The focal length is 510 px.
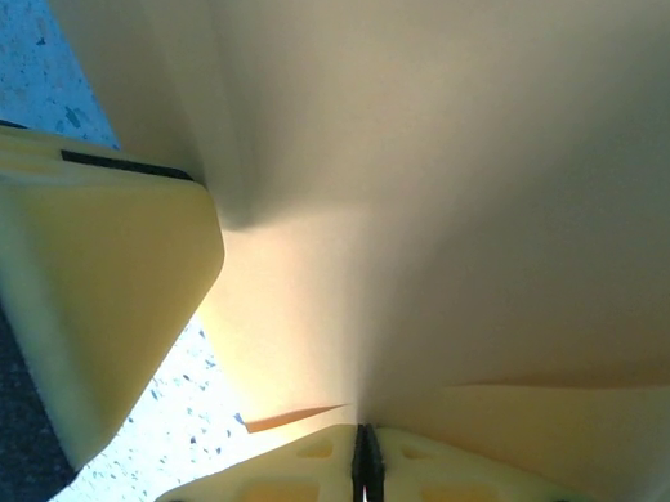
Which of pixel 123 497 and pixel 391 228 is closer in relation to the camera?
pixel 391 228

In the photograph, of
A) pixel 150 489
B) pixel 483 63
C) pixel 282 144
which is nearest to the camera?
pixel 483 63

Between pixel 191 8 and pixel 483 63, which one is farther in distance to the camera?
pixel 191 8

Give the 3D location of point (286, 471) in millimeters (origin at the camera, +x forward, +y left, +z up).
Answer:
(71, 7, -31)

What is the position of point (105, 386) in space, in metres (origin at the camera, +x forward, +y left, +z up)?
(0.061, 0.028, -0.016)

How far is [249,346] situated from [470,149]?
6.1cm

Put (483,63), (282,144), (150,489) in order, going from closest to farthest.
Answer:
1. (483,63)
2. (282,144)
3. (150,489)

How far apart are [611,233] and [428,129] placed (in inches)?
1.03

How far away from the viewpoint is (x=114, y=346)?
63 millimetres

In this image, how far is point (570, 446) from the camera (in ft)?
0.228

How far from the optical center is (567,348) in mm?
66

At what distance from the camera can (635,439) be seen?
0.209 ft

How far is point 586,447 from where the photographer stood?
0.068 m

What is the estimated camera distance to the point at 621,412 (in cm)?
6.4

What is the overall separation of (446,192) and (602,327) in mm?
27

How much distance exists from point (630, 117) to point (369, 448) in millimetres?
60

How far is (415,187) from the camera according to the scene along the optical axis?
2.79 inches

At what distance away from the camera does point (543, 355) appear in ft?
0.224

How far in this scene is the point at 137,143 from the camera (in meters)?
0.101

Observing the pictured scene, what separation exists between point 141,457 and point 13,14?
116 mm

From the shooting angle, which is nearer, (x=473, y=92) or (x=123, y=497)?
(x=473, y=92)

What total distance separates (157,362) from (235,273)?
0.029m

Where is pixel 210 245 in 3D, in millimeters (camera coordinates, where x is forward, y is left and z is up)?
(84, 20, 1)
